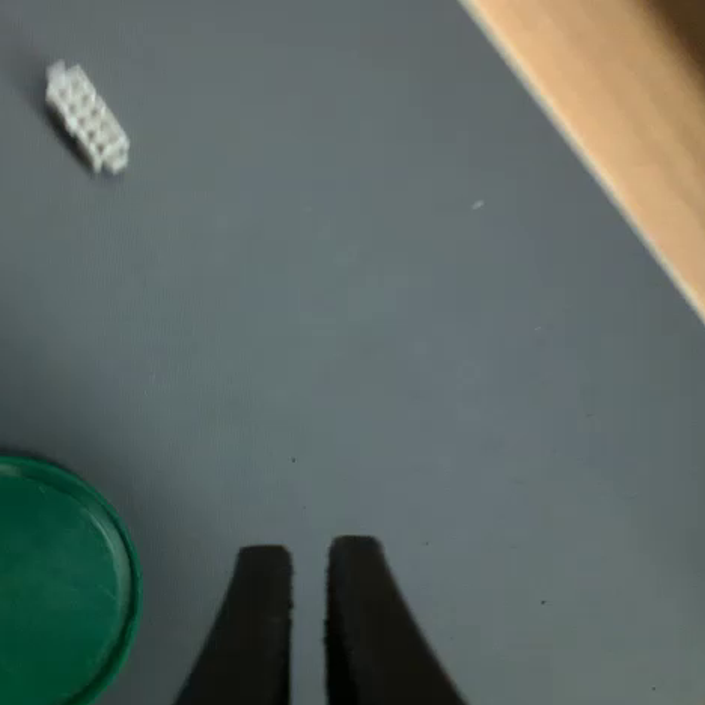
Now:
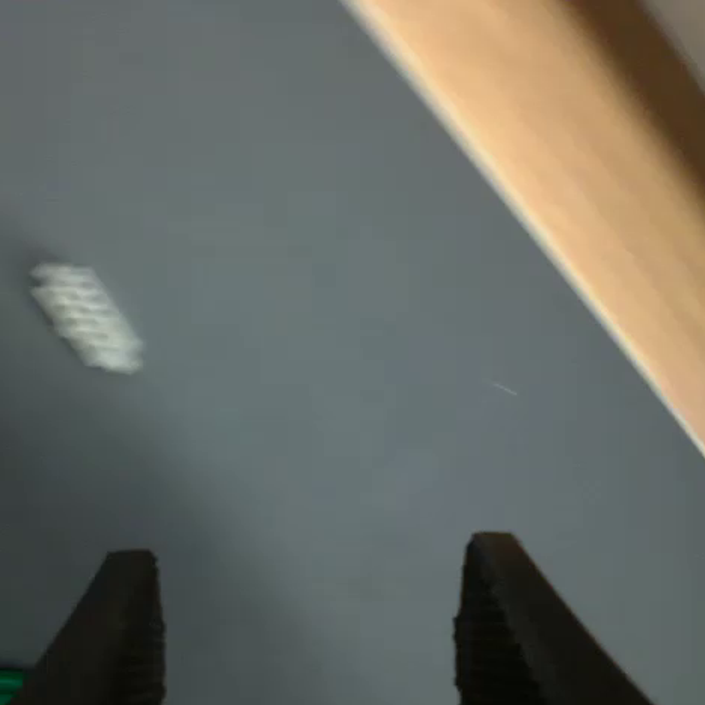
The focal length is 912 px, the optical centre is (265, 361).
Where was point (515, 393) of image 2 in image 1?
[481, 215]
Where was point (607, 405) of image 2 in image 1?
[568, 229]
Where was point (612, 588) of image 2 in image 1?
[573, 401]
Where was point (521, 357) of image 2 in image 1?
[486, 181]
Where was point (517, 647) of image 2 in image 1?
on the gripper
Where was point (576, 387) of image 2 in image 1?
[538, 211]
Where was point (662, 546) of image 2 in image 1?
[620, 363]
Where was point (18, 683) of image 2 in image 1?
on the gripper
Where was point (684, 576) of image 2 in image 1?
[642, 392]
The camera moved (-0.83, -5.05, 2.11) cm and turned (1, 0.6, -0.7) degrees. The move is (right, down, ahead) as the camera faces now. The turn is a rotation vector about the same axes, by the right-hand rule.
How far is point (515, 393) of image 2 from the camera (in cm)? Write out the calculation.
Match in image 1: (481, 215)
Lens distortion: small
Without the rotation = (481, 215) rotated by (-1, -0.6, 0.7) degrees = (472, 234)
Shift in y = 234 − 393 = -159 px
Pixels from centre = 234 − 361 = -127 px
Depth = (focal length × move down − pixels from centre × move ahead) / shift = (912 × (-5.05) − (-127) × 2.11) / (-159) = (-4605.6 − (-267.97)) / (-159) = -4337.63 / (-159) = 27.3 cm
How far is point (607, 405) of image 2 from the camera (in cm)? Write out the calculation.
Match in image 1: (568, 229)
Lens distortion: small
Without the rotation = (568, 229) rotated by (-1, -0.6, 0.7) degrees = (558, 249)
Shift in y = 249 − 405 = -156 px
Pixels from centre = 249 − 361 = -112 px
Depth = (focal length × move down − pixels from centre × move ahead) / shift = (912 × (-5.05) − (-112) × 2.11) / (-156) = (-4605.6 − (-236.32)) / (-156) = -4369.28 / (-156) = 28.0 cm
